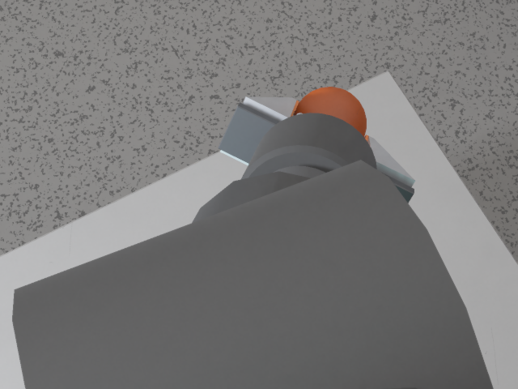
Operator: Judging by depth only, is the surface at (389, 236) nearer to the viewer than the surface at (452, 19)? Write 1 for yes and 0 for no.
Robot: 1
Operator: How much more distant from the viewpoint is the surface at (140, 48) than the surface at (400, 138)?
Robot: My estimate is 0.757 m.
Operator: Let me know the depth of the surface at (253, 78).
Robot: Approximately 1.494 m.
